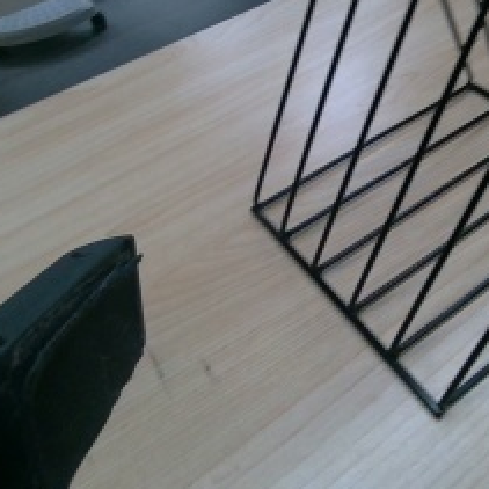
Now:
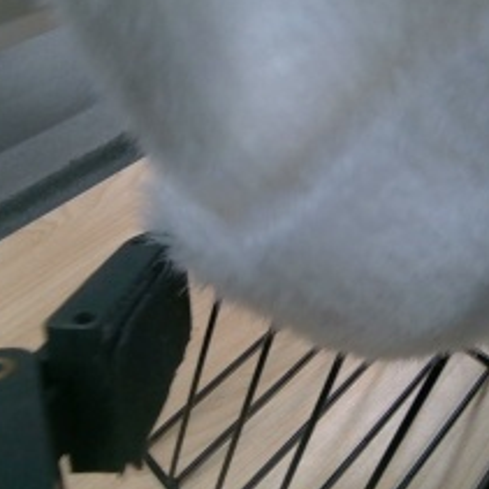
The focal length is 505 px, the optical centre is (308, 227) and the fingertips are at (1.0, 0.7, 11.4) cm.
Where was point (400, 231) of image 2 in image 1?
out of view
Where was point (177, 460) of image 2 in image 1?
[286, 221]
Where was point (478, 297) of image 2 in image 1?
out of view
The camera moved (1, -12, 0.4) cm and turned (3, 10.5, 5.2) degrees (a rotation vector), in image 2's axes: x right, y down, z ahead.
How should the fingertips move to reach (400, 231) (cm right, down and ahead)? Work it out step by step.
In image 1: out of view, so can't triangulate
Depth ≈ 9.4 cm
Right of the camera = (x − centre x) × depth ÷ focal length = (400 − 308) × 9.4 ÷ 505 = 1.7 cm
Down from the camera = (y − centre y) × depth ÷ focal length = (231 − 227) × 9.4 ÷ 505 = 0.1 cm
From the fingertips = (right, down, depth) − fingertips = (1.7, 0.1, 9.4) − (1.0, 0.7, 11.4) = (0.7, -0.6, -2.0) cm
Between the fingers? maybe
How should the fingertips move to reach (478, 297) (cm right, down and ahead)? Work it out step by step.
In image 1: out of view, so can't triangulate
Depth ≈ 10.9 cm
Right of the camera = (x − centre x) × depth ÷ focal length = (478 − 308) × 10.9 ÷ 505 = 3.7 cm
Down from the camera = (y − centre y) × depth ÷ focal length = (297 − 227) × 10.9 ÷ 505 = 1.5 cm
From the fingertips = (right, down, depth) − fingertips = (3.7, 1.5, 10.9) − (1.0, 0.7, 11.4) = (2.7, 0.8, -0.5) cm
Between the fingers? maybe
